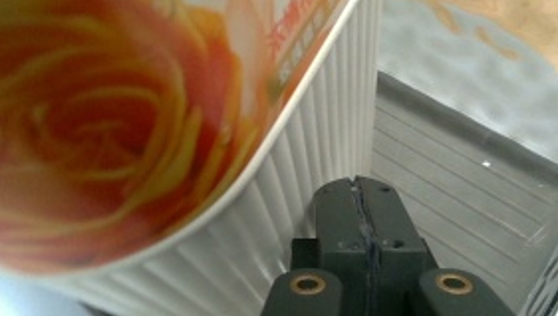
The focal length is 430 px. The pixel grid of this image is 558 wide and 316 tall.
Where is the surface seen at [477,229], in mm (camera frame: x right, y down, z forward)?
(80, 29, 166)

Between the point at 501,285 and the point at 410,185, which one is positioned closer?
the point at 501,285

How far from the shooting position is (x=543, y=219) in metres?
0.16

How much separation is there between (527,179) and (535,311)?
0.06 meters

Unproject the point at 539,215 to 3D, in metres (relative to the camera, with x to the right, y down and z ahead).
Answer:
(0.105, 0.023, 0.165)

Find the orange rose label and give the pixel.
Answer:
(92, 100)

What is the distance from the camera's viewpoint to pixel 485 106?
0.600ft

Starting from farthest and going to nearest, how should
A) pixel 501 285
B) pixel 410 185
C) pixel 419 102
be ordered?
1. pixel 419 102
2. pixel 410 185
3. pixel 501 285

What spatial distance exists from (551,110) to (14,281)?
9.00 inches

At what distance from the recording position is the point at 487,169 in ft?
0.59

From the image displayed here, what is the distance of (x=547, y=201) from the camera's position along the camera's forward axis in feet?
0.55

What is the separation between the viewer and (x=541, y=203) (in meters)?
0.17

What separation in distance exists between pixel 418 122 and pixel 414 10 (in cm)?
4.9

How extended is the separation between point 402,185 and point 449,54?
58mm

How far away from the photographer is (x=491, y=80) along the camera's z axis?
17.1cm

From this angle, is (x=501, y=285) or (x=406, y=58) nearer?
(x=501, y=285)

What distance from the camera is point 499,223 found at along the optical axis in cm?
16.6

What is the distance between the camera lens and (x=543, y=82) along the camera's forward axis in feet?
0.51
